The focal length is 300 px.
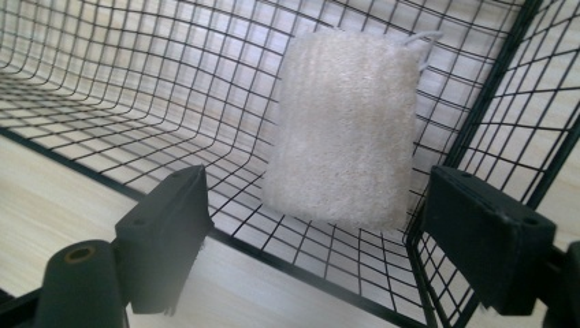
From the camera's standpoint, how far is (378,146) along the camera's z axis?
0.370 ft

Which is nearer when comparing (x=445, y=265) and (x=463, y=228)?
(x=463, y=228)

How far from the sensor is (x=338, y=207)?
11.3 cm

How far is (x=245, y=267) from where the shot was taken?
0.206 metres

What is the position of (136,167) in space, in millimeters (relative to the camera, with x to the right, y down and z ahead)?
(-112, 3, 217)

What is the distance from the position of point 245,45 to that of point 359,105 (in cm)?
10.2

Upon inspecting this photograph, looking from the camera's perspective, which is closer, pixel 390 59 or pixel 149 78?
pixel 390 59

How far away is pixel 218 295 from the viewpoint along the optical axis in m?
0.215

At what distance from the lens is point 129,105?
0.687 ft

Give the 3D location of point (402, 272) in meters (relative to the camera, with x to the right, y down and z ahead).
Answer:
(0.068, 0.066, 0.178)

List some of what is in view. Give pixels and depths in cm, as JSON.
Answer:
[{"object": "sponge", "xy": [345, 129], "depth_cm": 11.2}]

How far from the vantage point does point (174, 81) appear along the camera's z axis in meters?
0.198

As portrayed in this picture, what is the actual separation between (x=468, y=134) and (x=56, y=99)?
283 mm

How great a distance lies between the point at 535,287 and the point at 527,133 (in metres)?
0.121

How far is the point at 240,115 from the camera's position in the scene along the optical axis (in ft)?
0.623

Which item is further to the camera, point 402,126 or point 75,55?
point 75,55

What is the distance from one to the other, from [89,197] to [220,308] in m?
0.134

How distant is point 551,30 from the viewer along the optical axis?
0.465 feet
